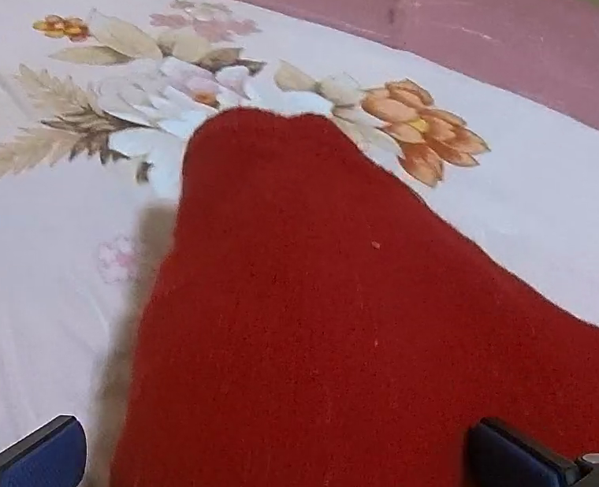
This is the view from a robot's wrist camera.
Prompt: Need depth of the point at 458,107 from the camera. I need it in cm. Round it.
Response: 32

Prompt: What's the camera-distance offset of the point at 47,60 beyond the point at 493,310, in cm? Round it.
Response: 11

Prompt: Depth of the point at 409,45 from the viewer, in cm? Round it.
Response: 98

